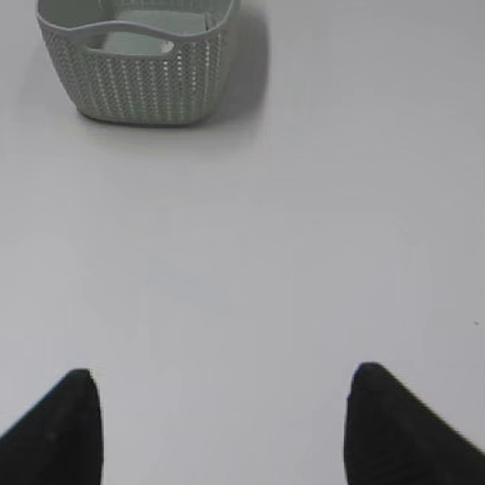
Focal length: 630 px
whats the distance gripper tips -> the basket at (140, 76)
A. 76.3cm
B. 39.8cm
B
